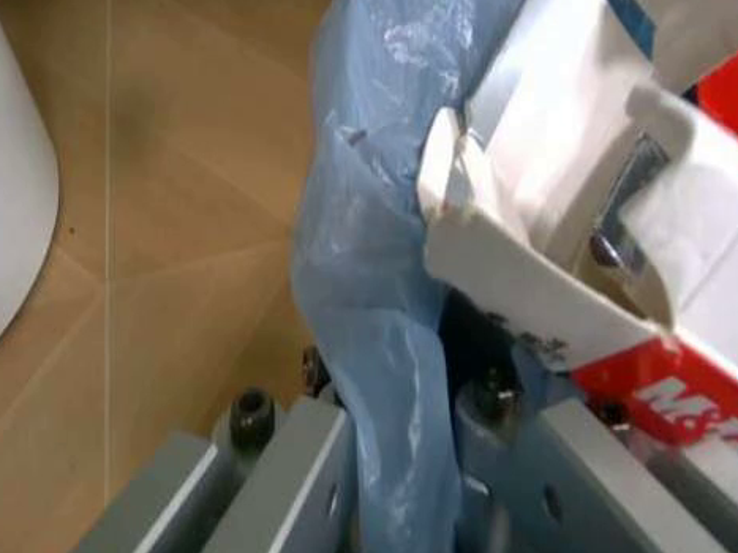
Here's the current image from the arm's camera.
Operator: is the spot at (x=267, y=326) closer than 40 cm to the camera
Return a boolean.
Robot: False
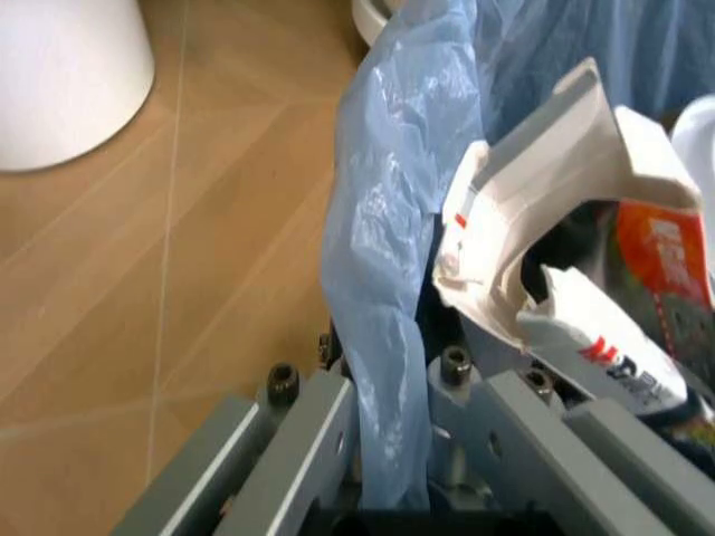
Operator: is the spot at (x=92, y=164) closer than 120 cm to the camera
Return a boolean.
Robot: True
